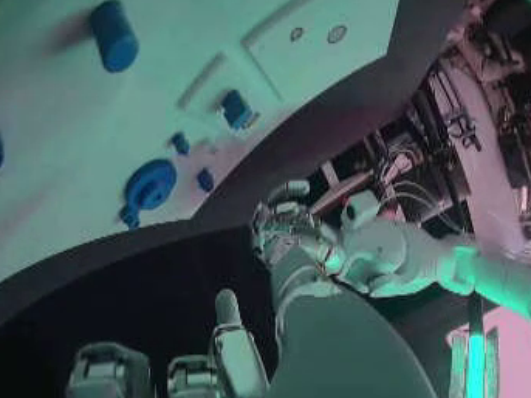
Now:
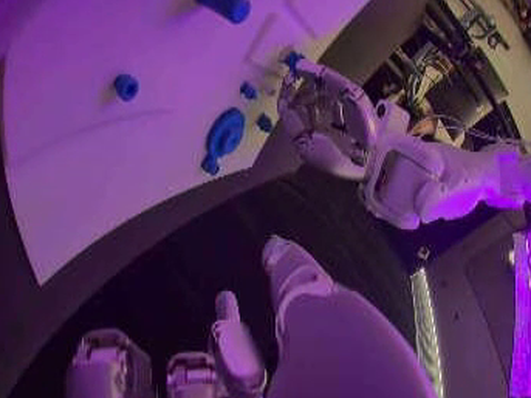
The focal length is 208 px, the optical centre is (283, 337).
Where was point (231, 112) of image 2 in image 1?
[158, 163]
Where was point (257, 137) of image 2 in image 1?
[196, 192]
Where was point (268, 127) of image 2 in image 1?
[209, 185]
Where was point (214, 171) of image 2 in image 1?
[134, 223]
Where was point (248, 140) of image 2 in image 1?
[183, 194]
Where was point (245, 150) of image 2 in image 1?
[180, 203]
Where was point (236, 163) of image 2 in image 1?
[168, 214]
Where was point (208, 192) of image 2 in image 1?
[134, 238]
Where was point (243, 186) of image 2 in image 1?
[181, 234]
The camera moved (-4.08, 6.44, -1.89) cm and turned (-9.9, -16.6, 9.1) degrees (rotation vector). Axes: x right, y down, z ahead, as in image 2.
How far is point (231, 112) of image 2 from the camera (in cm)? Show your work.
In image 1: (158, 163)
Lens distortion: too large to triangulate
Depth by eye: about 19.0 cm
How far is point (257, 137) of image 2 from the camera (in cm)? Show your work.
In image 1: (196, 192)
Lens distortion: too large to triangulate
Depth by eye: about 29.7 cm
